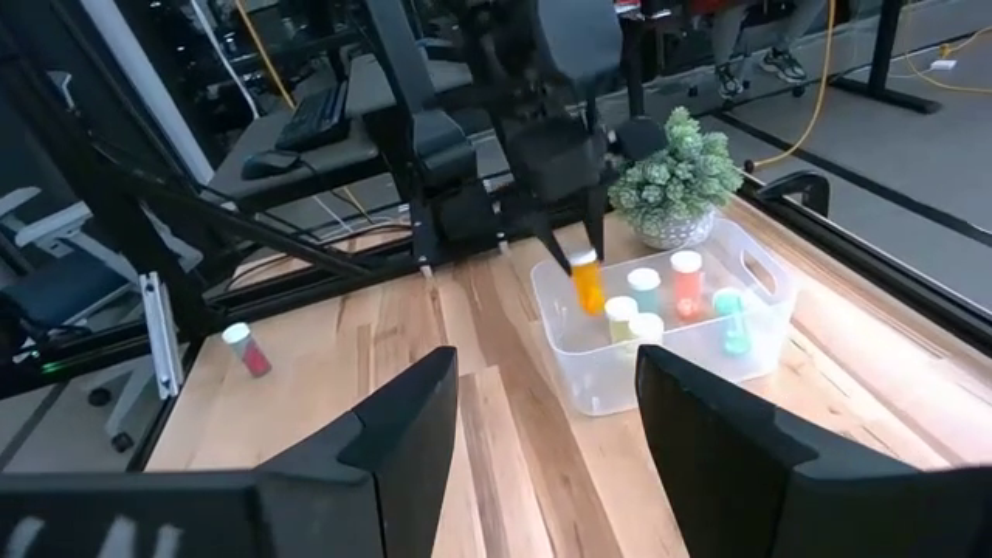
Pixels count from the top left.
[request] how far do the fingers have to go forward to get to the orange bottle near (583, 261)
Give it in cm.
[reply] 33.5
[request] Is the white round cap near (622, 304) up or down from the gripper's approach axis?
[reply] down
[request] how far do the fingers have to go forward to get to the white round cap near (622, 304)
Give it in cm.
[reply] 29.2
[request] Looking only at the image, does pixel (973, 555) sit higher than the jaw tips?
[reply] no
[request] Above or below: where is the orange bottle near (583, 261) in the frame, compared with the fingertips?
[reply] above
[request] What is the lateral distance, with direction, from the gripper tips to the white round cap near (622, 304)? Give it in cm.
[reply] right 8.5
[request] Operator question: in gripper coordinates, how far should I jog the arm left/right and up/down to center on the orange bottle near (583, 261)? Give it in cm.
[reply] right 5.8 and down 9.0
